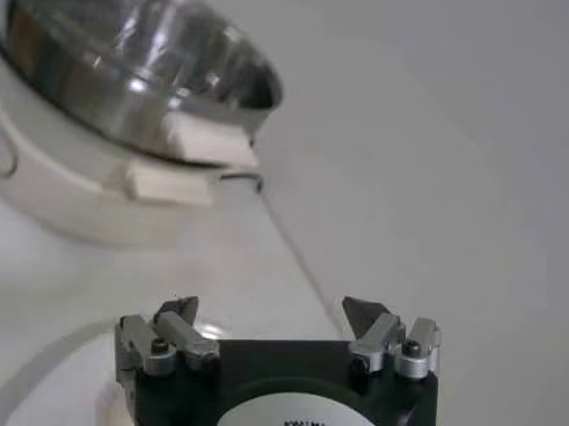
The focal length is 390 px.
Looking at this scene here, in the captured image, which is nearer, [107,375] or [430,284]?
[107,375]

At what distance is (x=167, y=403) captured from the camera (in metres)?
0.128

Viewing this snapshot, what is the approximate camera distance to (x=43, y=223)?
36.4cm

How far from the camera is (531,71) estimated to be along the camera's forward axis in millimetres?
419

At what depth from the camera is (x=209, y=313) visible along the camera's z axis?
40.6cm

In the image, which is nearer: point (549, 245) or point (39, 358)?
point (39, 358)

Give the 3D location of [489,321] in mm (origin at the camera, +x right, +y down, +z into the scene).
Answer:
(224, 119, 436)

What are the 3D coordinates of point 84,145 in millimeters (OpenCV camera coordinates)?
(-182, -62, 335)

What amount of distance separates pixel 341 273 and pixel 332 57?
1.131 feet

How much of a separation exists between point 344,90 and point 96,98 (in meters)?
0.393

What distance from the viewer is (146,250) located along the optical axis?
0.412 m

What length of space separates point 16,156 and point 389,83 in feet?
1.523

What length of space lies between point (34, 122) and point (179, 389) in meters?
0.309

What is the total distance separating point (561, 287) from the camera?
1.280ft

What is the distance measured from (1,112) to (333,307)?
43.8cm

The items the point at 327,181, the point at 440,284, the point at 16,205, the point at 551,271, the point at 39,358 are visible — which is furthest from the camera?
the point at 327,181

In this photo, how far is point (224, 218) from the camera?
1.689 feet

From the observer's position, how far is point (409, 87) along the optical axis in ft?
1.715

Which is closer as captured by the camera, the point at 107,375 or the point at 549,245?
the point at 107,375

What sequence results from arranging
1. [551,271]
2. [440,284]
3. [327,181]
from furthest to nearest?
1. [327,181]
2. [440,284]
3. [551,271]

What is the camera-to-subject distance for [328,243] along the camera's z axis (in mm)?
611

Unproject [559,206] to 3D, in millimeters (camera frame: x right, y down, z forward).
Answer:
(268, -6, 395)
